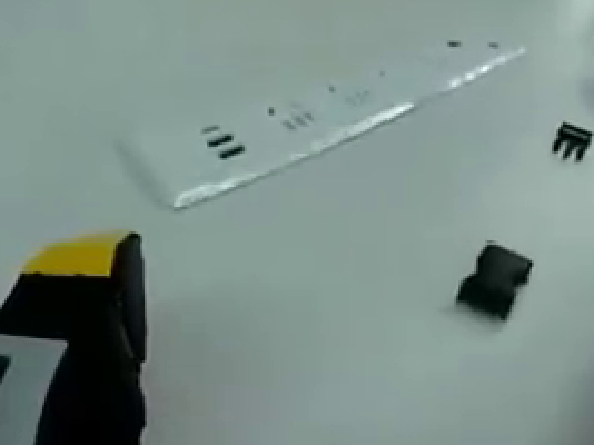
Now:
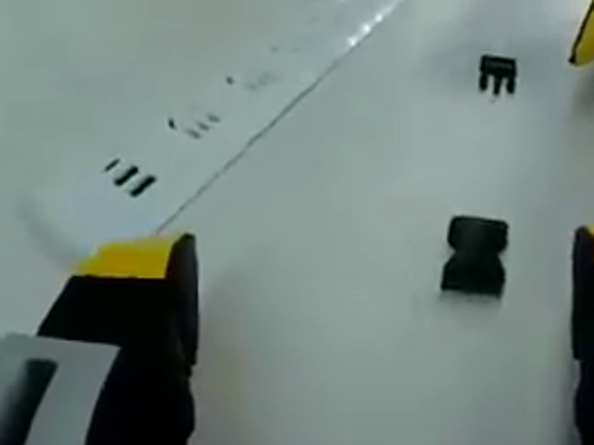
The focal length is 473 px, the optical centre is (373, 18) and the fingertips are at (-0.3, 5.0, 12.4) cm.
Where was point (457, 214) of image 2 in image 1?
[492, 242]
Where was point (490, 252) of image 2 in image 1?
[509, 282]
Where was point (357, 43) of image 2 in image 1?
[457, 86]
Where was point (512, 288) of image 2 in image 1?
[519, 319]
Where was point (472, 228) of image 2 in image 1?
[502, 257]
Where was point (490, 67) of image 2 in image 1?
[567, 134]
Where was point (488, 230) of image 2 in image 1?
[515, 263]
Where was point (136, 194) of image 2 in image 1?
[224, 157]
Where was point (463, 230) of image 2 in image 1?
[493, 256]
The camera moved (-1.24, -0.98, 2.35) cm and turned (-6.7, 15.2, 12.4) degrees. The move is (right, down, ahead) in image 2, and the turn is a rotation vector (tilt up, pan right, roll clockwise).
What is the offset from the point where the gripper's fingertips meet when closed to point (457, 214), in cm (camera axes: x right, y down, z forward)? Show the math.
In image 1: (492, 242)
Lens distortion: too large to triangulate
Depth by eye ≈ 16.1 cm
Right of the camera ≈ 3.1 cm
Down from the camera ≈ 7.2 cm
Offset = (right, down, depth) - fingertips = (3.1, 7.2, 16.1) - (-0.3, 5.0, 12.4) = (3.4, 2.2, 3.7) cm
Is that point where the fingertips would close? no
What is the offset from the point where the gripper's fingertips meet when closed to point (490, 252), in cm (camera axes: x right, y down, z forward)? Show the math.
In image 1: (509, 282)
Lens distortion: too large to triangulate
Depth by eye ≈ 13.7 cm
Right of the camera ≈ 3.8 cm
Down from the camera ≈ 7.6 cm
Offset = (right, down, depth) - fingertips = (3.8, 7.6, 13.7) - (-0.3, 5.0, 12.4) = (4.1, 2.6, 1.3) cm
Is that point where the fingertips would close? no
